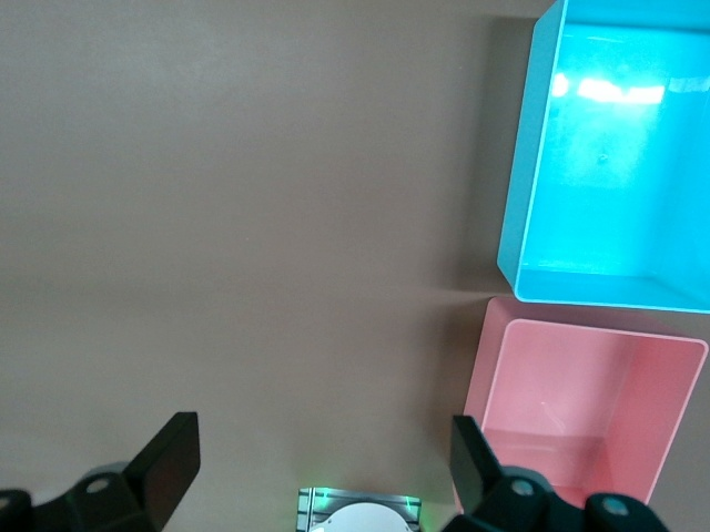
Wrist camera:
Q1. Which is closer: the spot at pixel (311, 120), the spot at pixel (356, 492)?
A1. the spot at pixel (311, 120)

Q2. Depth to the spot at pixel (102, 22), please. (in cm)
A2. about 46.8cm

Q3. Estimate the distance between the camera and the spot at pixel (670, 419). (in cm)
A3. about 50.8cm

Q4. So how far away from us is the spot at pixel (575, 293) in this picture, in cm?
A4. about 48.2cm

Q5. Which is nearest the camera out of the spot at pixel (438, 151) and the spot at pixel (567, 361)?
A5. the spot at pixel (438, 151)

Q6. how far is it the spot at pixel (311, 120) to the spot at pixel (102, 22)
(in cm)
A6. about 25.0cm

